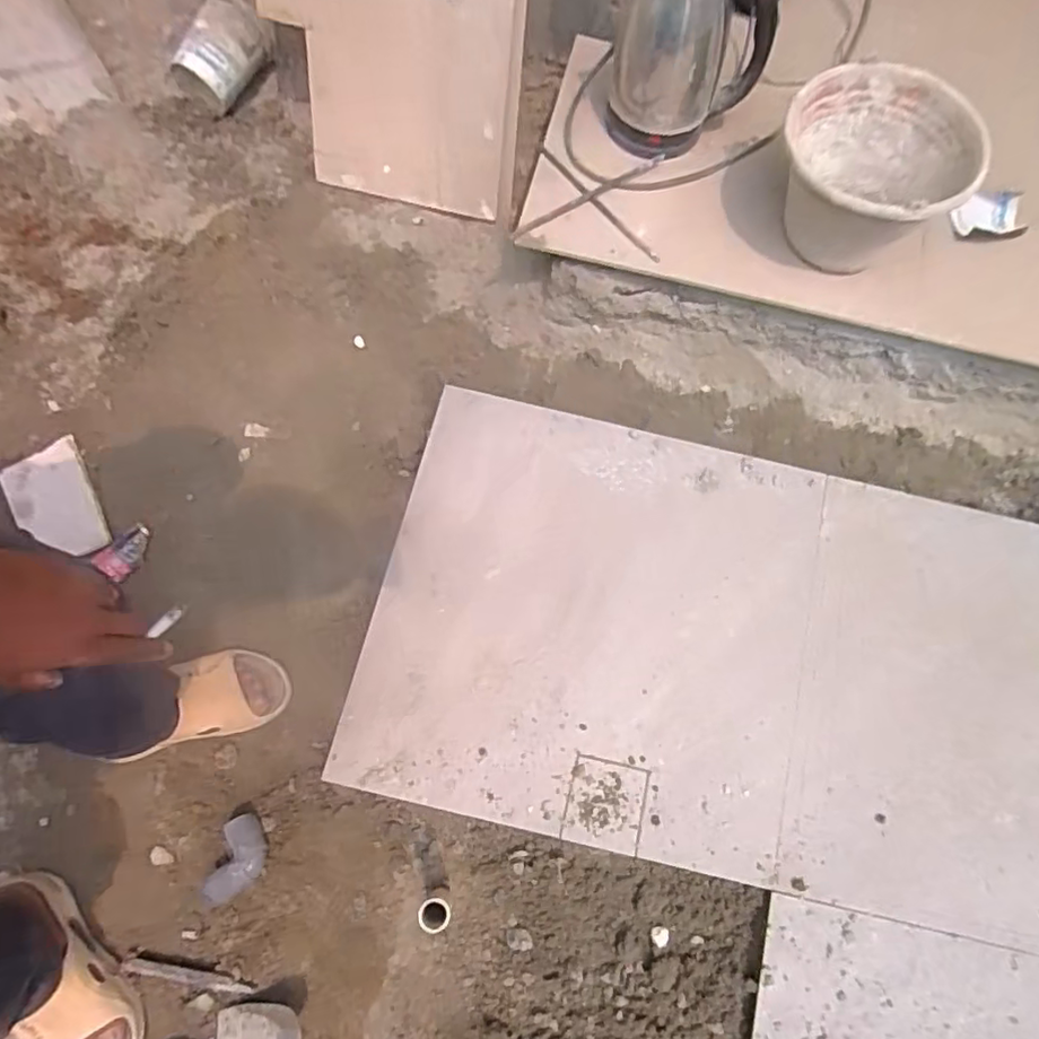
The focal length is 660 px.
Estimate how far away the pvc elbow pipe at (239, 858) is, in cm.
83.4
